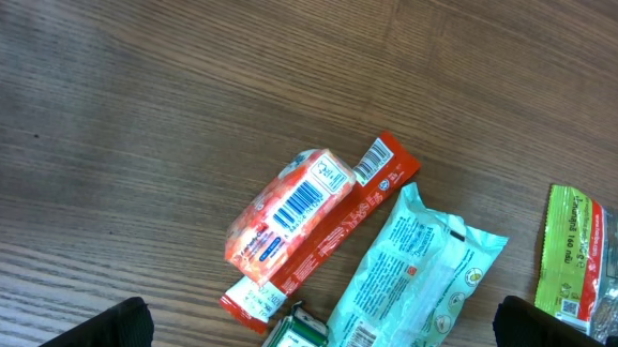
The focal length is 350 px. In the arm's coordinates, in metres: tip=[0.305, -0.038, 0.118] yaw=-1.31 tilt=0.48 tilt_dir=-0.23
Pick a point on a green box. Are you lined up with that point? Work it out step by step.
Green box: at (295, 346)
Where the gripper would land: (285, 256)
Offset right in the image ≈ 0.010 m
Offset up in the image ≈ -0.059 m
Image right, in the arm's axes = (cos(yaw), sin(yaw)) = (cos(-1.31), sin(-1.31)) = (0.258, -0.966)
Image up, in the arm's axes = (-sin(yaw), cos(yaw)) = (0.966, 0.258)
Move = offset right × image right + offset up × image up = 0.010 × (0.258, -0.966) + (-0.059) × (0.966, 0.258) = (-0.054, -0.025) m
Target = tip + move = (0.305, -0.038) + (-0.054, -0.025) = (0.251, -0.063) m
Length of the move = √((-0.054)² + (-0.025)²) = 0.060 m
Lined up (within 0.02 m)? 0.060 ≥ 0.02, so no
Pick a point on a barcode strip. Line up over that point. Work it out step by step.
Barcode strip: at (306, 197)
Where the gripper would land: (285, 256)
Offset right in the image ≈ 0.011 m
Offset up in the image ≈ 0.029 m
Image right, in the arm's axes = (cos(yaw), sin(yaw)) = (cos(-1.31), sin(-1.31)) = (0.258, -0.966)
Image up, in the arm's axes = (-sin(yaw), cos(yaw)) = (0.966, 0.258)
Move = offset right × image right + offset up × image up = 0.011 × (0.258, -0.966) + 0.029 × (0.966, 0.258) = (0.031, -0.003) m
Target = tip + move = (0.305, -0.038) + (0.031, -0.003) = (0.336, -0.041) m
Length of the move = √(0.031² + (-0.003)²) = 0.031 m
Lined up already (within 0.02 m)? 0.031 ≥ 0.02, so no
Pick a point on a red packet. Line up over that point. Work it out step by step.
Red packet: at (387, 166)
Where the gripper would land: (285, 256)
Offset right in the image ≈ 0.073 m
Offset up in the image ≈ 0.047 m
Image right, in the arm's axes = (cos(yaw), sin(yaw)) = (cos(-1.31), sin(-1.31)) = (0.258, -0.966)
Image up, in the arm's axes = (-sin(yaw), cos(yaw)) = (0.966, 0.258)
Move = offset right × image right + offset up × image up = 0.073 × (0.258, -0.966) + 0.047 × (0.966, 0.258) = (0.064, -0.058) m
Target = tip + move = (0.305, -0.038) + (0.064, -0.058) = (0.369, -0.096) m
Length of the move = √(0.064² + (-0.058)²) = 0.086 m
Lined up already (within 0.02 m)? 0.086 ≥ 0.02, so no
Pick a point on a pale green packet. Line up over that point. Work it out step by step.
Pale green packet: at (430, 256)
Where the gripper would land: (285, 256)
Offset right in the image ≈ 0.094 m
Offset up in the image ≈ -0.009 m
Image right, in the arm's axes = (cos(yaw), sin(yaw)) = (cos(-1.31), sin(-1.31)) = (0.258, -0.966)
Image up, in the arm's axes = (-sin(yaw), cos(yaw)) = (0.966, 0.258)
Move = offset right × image right + offset up × image up = 0.094 × (0.258, -0.966) + (-0.009) × (0.966, 0.258) = (0.016, -0.093) m
Target = tip + move = (0.305, -0.038) + (0.016, -0.093) = (0.321, -0.131) m
Length of the move = √(0.016² + (-0.093)²) = 0.094 m
Lined up already (within 0.02 m)? 0.094 ≥ 0.02, so no
